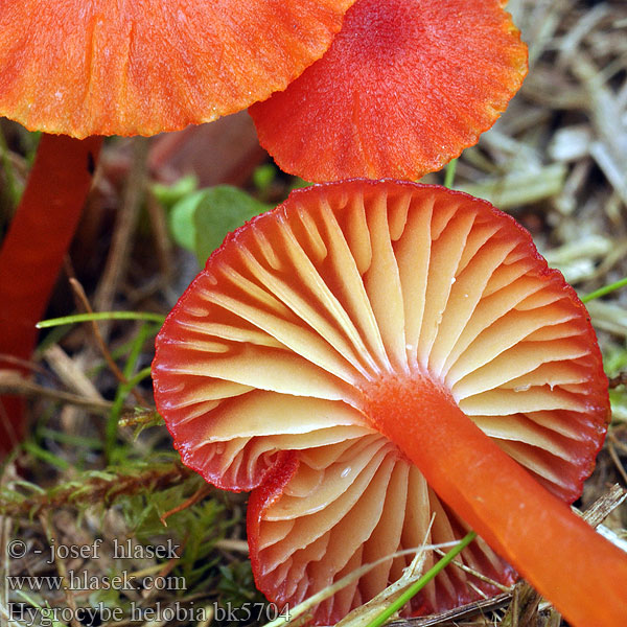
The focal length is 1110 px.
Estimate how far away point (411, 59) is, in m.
0.06
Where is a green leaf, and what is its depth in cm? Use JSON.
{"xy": [222, 216], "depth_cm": 6.9}
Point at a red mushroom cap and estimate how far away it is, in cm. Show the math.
Pixel: (382, 390)
Opposite edges: (173, 310), (591, 465)
Size in the image = √((591 - 173)² + (465 - 310)²) = 446 px
Real size ≈ 2.2 cm
Distance from the camera = focal length · real size / size in the image = 1110 · 2.2 / 446 = 5.5 cm
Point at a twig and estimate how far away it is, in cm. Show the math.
Pixel: (123, 231)
Opposite edges: (102, 335), (144, 139)
Size in the image = √((144 - 102)² + (335 - 139)²) = 200 px
Real size ≈ 1.4 cm
Distance from the camera = focal length · real size / size in the image = 1110 · 1.4 / 200 = 7.8 cm
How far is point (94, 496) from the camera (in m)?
0.06
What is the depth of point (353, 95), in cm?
5.7
